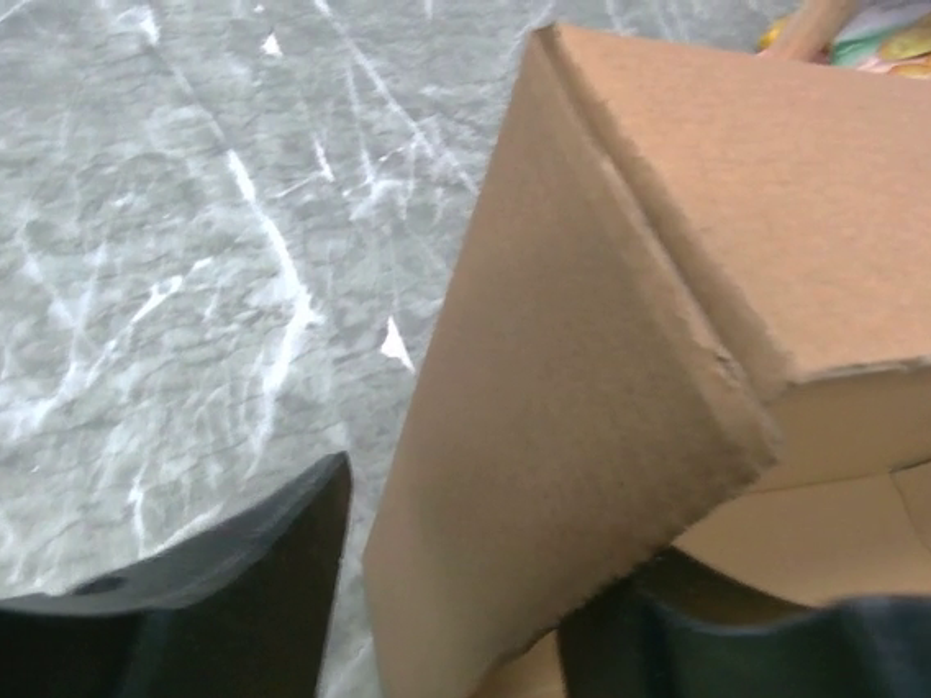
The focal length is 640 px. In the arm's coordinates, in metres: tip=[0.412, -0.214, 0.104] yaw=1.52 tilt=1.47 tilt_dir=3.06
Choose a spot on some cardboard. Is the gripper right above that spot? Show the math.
Cardboard: pixel (722, 295)
Going straight down, the gripper lands at: (444, 473)
Error right in the picture ≈ 0.004 m
Error up in the picture ≈ -0.026 m (measured parallel to the ground, though from here the point appears above the landing spot)
Picture right, in the arm's axes = (cos(yaw), sin(yaw)) = (cos(1.52), sin(1.52)) = (0.051, 0.999)
Picture up, in the arm's axes = (-sin(yaw), cos(yaw)) = (-0.999, 0.051)
Move = error right × picture right + error up × picture up = 0.004 × (0.051, 0.999) + (-0.026) × (-0.999, 0.051) = (0.026, 0.003) m
New position = tip + move = (0.412, -0.214) + (0.026, 0.003) = (0.438, -0.211) m
Length of the move = √(0.026² + 0.003²) = 0.026 m
Lined up (within 0.02 m)? 0.026 ≥ 0.02, so no
